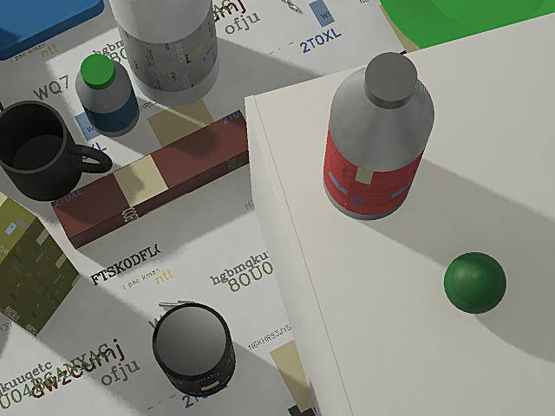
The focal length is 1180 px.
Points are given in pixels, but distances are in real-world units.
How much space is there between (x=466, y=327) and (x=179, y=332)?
0.875 feet

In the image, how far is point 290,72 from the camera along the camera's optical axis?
3.884 ft

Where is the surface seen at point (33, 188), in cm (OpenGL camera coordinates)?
(-22.8, 1.8, -110.5)

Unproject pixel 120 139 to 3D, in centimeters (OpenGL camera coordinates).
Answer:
(-15.4, 6.7, -116.5)

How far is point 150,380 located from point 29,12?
0.40 meters

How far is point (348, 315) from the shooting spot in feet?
2.74

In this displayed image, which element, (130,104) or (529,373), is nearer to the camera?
(529,373)

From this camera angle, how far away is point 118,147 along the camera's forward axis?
1163 mm

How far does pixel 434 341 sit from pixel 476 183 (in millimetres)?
121

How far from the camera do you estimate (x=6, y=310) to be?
98.8 cm

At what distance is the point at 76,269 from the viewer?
1101 mm

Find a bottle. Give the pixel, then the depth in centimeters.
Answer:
[107, 95], 108.0 centimeters

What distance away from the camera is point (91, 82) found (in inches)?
41.71

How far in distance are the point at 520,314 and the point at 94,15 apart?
575 millimetres

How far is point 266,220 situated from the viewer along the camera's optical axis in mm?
1023

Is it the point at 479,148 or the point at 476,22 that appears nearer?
the point at 479,148

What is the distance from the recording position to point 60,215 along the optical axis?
1.10m

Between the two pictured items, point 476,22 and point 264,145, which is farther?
point 476,22
